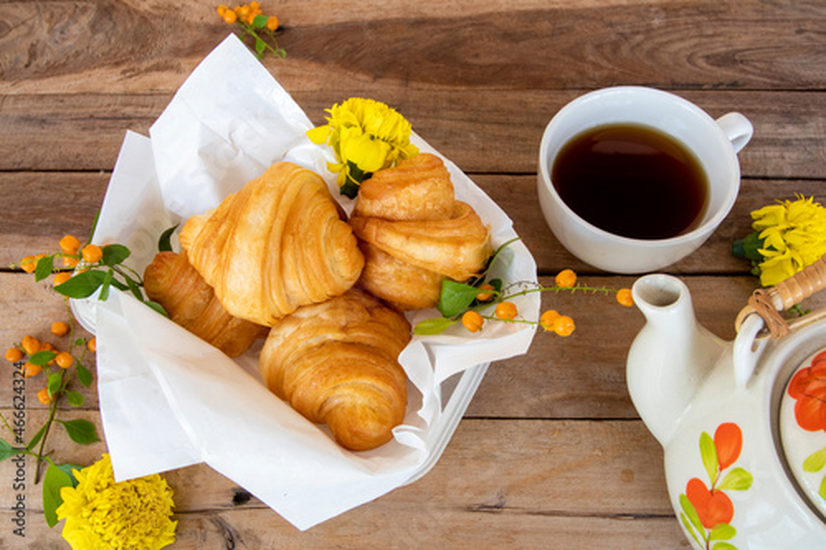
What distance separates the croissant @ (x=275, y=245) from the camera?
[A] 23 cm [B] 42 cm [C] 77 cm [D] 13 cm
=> B
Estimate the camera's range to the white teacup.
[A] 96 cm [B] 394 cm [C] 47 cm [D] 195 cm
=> C
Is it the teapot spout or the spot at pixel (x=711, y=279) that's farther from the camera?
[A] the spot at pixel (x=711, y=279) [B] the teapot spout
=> A
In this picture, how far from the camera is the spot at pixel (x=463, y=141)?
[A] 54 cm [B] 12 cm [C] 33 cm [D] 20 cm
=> A
